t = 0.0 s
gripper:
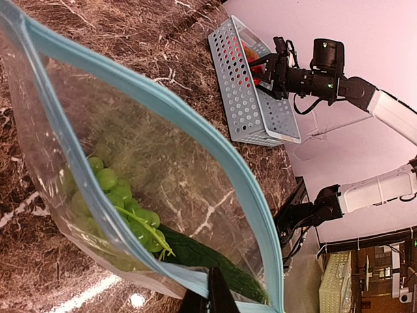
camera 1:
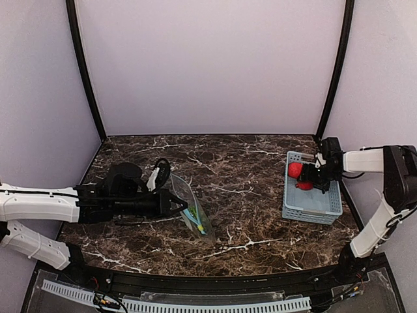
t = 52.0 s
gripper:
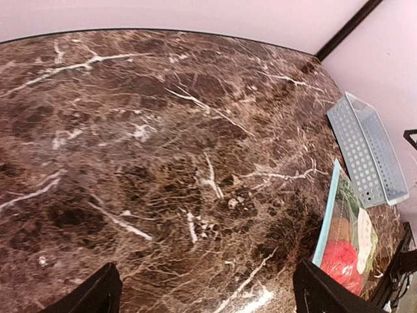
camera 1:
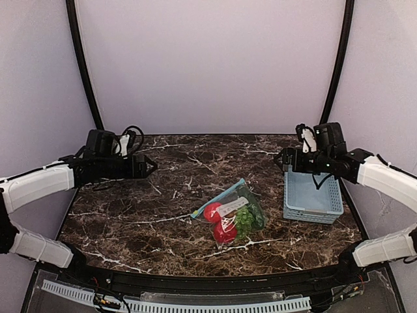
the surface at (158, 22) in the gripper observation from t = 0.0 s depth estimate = 0.364 metres
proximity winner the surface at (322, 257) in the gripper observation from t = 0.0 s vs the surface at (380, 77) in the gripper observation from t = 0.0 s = The surface at (380, 77) in the gripper observation from t = 0.0 s
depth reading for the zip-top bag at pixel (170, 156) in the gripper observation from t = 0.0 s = 0.309 metres
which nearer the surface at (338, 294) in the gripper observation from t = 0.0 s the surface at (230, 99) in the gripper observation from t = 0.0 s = The surface at (230, 99) in the gripper observation from t = 0.0 s
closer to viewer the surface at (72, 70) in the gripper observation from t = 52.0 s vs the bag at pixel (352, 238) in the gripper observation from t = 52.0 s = The bag at pixel (352, 238) in the gripper observation from t = 52.0 s
